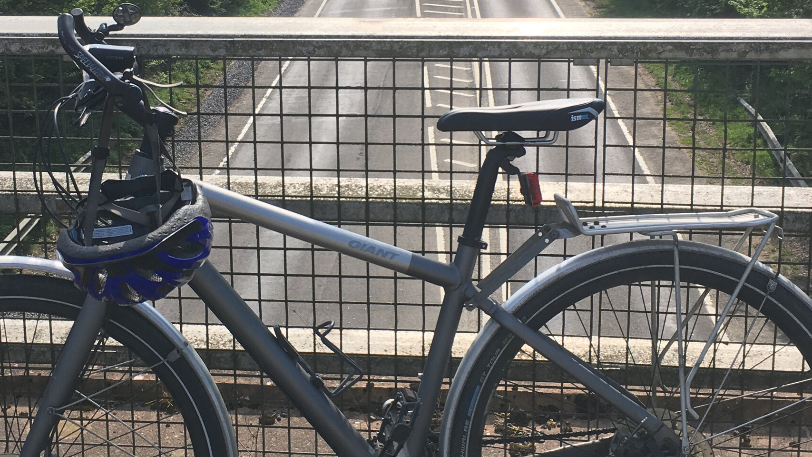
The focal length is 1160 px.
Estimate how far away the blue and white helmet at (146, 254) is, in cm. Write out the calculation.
Edges: (64, 264), (209, 208)
Actual size ≈ 34.1 cm
Size in the image = sqrt((209 - 64)^2 + (264 - 208)^2) = 155 px
Distance = focal length * actual size / size in the image = 1160 * 34.1 / 155 = 255.2 cm
